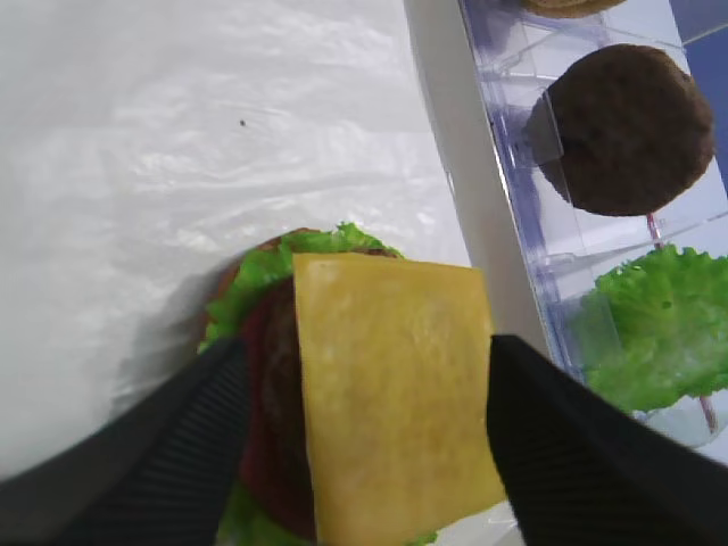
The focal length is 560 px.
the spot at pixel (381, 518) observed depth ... 152 mm.
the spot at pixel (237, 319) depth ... 165 mm.
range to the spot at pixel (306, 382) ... 149 mm.
